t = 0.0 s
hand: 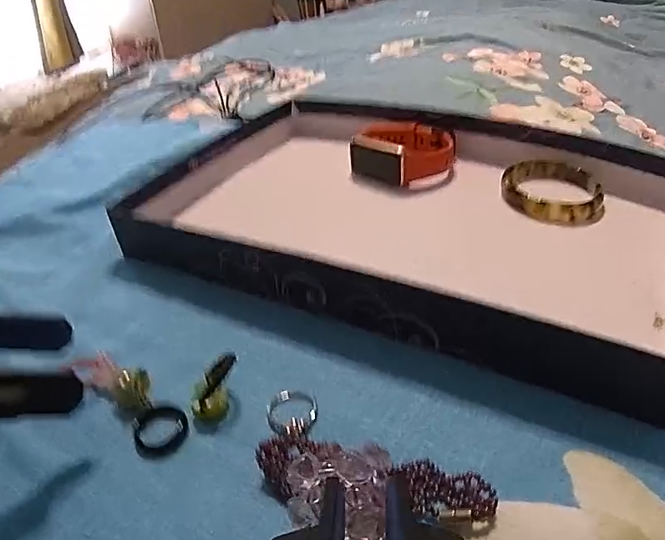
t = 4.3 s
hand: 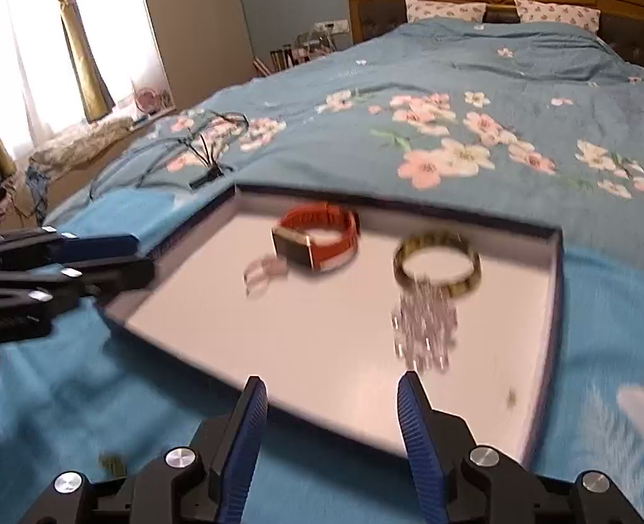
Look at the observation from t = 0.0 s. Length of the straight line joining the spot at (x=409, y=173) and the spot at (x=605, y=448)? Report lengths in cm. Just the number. 20
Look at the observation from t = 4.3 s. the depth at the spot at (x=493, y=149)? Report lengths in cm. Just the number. 55
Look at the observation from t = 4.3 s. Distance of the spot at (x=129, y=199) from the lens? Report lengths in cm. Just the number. 49
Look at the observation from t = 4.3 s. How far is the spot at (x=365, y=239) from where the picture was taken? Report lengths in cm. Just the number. 31
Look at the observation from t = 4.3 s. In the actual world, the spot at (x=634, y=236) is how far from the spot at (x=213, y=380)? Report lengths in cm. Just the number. 49
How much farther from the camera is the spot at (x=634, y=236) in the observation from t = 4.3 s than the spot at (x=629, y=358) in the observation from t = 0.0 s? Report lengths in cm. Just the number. 22
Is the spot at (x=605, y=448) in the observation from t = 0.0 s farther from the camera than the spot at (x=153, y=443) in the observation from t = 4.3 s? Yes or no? no
